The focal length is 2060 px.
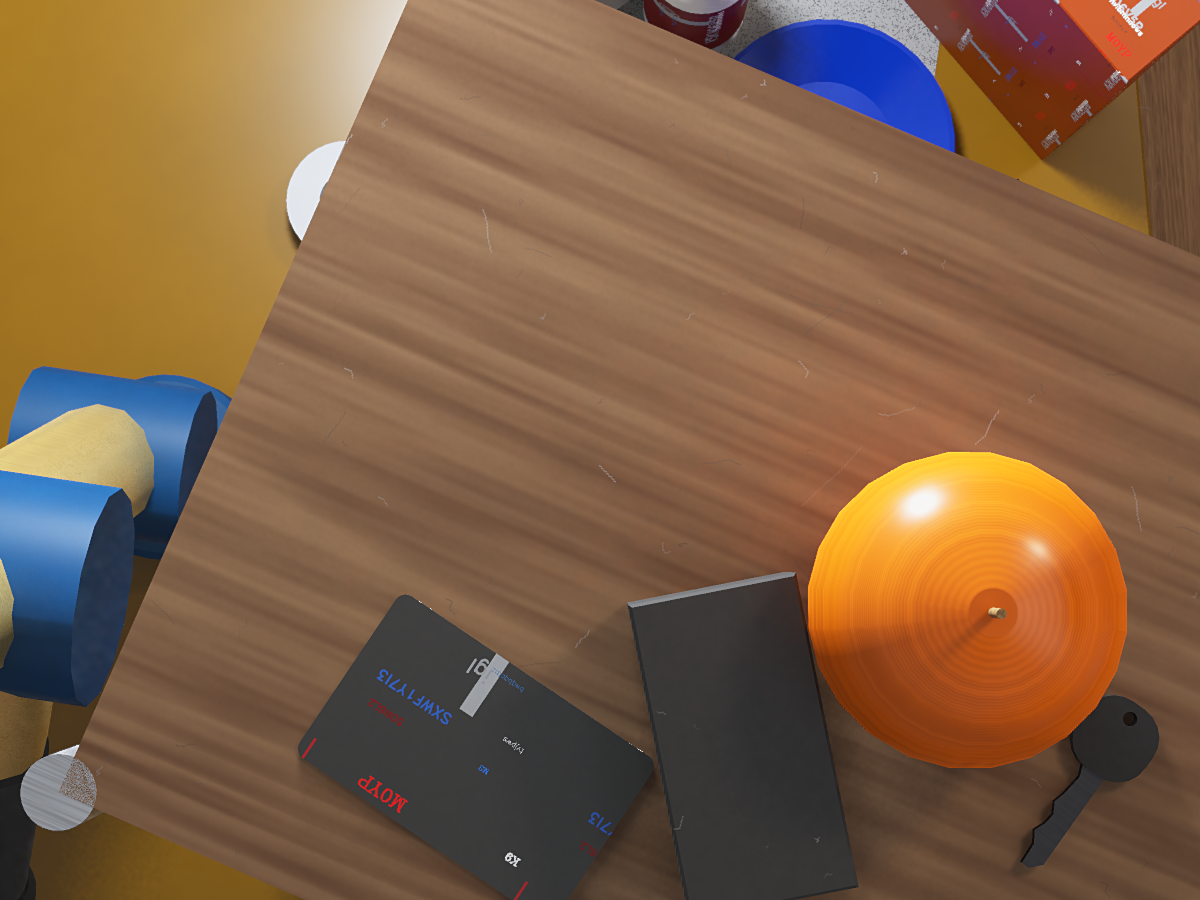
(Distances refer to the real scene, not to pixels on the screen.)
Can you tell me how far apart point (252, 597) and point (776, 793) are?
15.6cm

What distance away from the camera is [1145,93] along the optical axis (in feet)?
6.860

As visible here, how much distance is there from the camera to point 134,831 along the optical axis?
47.13 inches

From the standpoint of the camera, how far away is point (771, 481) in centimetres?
57.7

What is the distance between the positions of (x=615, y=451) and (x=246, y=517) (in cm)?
10.5

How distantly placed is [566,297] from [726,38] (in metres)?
0.655

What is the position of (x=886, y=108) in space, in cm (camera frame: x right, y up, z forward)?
(16.9, 20.1, 121.3)

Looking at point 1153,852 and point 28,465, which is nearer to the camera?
point 1153,852

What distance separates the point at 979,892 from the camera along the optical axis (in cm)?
57.1

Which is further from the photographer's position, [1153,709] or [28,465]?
[28,465]

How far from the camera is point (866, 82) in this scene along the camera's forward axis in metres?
1.212

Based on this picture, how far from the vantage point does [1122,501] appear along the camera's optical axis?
0.576 m

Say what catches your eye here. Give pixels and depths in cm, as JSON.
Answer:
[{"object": "box", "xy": [742, 741], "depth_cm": 53.8}, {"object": "card", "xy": [475, 755], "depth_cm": 57.2}]

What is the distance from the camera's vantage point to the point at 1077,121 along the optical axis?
43.98 inches

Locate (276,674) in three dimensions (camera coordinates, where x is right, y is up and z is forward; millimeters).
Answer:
(-90, -63, 574)

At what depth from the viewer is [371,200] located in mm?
581

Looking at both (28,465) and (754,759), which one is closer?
(754,759)

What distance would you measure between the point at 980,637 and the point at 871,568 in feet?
0.104
